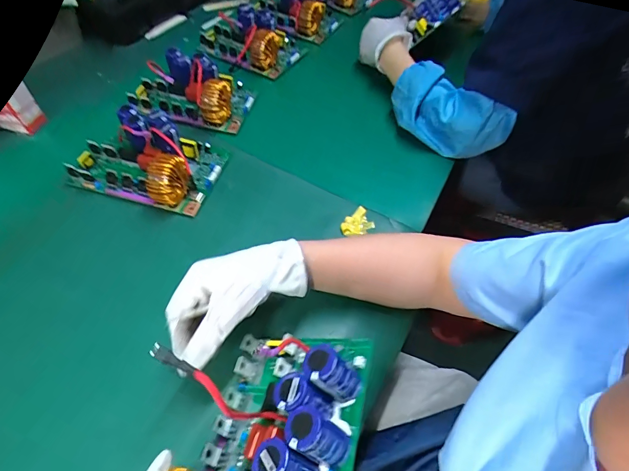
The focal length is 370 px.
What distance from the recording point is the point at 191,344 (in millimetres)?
315

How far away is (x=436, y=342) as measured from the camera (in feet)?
2.171

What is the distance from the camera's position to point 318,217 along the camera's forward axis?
530 mm

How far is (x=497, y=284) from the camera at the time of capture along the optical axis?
0.346 metres

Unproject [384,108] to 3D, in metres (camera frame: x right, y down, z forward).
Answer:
(0.133, -0.240, 0.701)

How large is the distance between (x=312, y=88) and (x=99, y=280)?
517 millimetres

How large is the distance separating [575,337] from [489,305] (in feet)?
0.318

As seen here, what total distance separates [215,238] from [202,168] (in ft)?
0.372

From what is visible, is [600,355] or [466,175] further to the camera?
[466,175]

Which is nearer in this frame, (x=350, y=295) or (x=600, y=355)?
(x=600, y=355)

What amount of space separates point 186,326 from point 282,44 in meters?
0.627

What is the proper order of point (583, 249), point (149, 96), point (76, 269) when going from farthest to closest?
point (149, 96), point (76, 269), point (583, 249)

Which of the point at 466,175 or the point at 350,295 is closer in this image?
the point at 350,295

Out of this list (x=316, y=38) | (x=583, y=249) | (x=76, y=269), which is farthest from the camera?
(x=316, y=38)

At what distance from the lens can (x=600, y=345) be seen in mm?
262

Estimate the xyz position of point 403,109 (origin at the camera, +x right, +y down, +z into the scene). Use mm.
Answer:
(145, -205, 604)

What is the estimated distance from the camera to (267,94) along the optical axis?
2.549 ft

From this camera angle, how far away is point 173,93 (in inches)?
25.59

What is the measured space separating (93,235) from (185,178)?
0.516 feet

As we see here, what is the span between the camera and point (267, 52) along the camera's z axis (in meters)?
0.683

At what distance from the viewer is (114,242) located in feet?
1.696

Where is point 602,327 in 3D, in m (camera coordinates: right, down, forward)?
(0.203, 0.065, 0.262)

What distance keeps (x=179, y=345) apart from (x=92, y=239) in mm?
288
